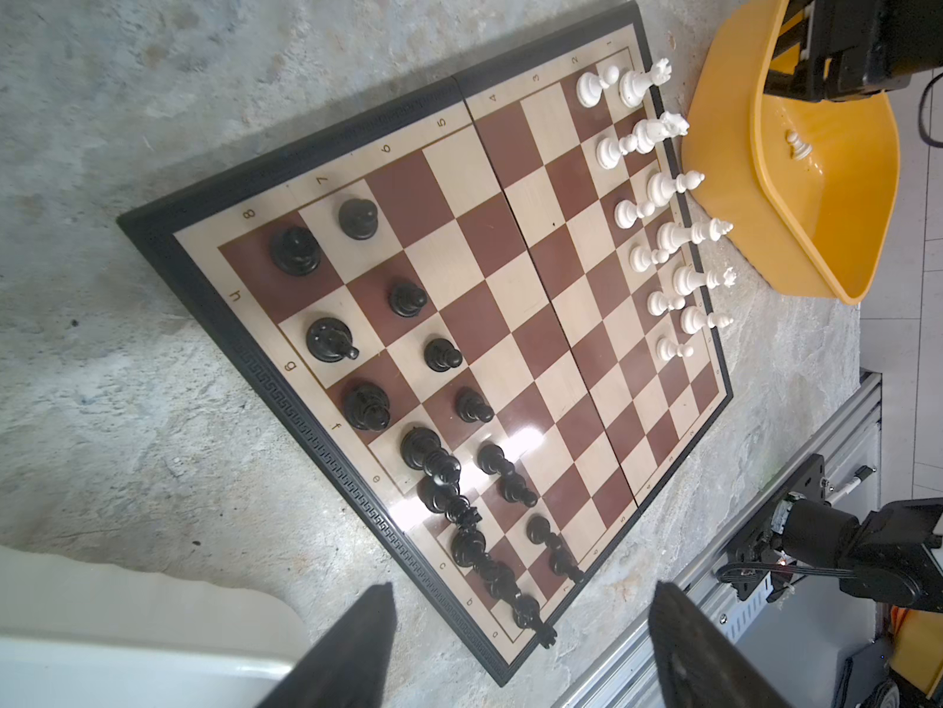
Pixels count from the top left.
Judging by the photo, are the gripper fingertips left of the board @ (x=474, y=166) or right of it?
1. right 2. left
1

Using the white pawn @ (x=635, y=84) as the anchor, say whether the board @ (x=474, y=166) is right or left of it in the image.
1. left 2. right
1

